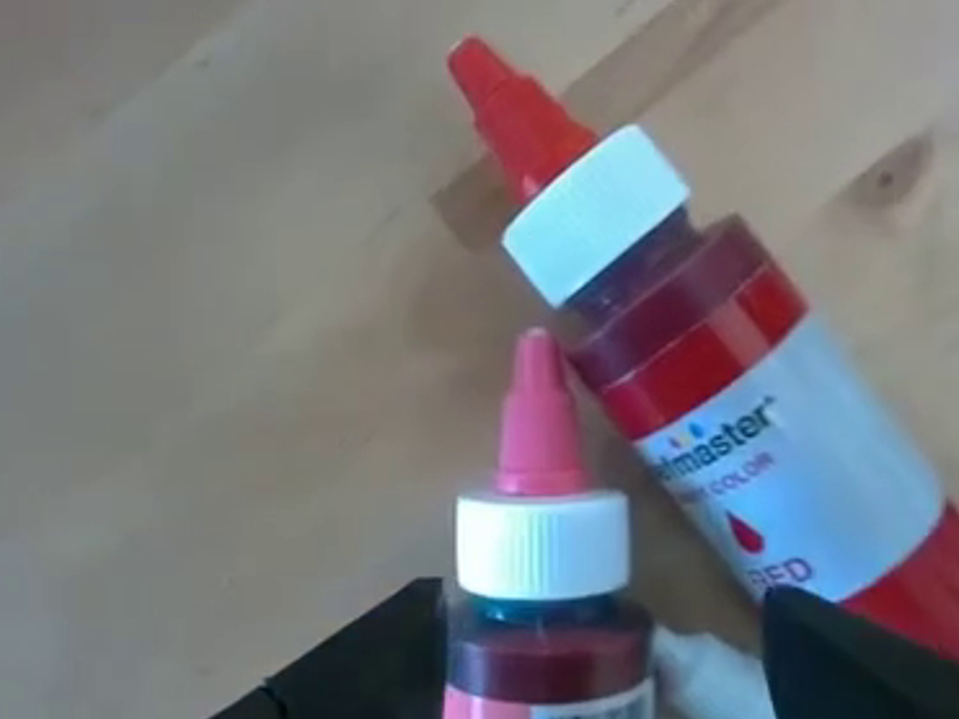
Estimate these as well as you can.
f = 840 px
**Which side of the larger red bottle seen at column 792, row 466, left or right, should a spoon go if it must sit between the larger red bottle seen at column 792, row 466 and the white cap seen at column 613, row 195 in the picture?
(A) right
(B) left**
B

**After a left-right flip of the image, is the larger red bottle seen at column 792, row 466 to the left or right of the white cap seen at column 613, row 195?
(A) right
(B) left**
B

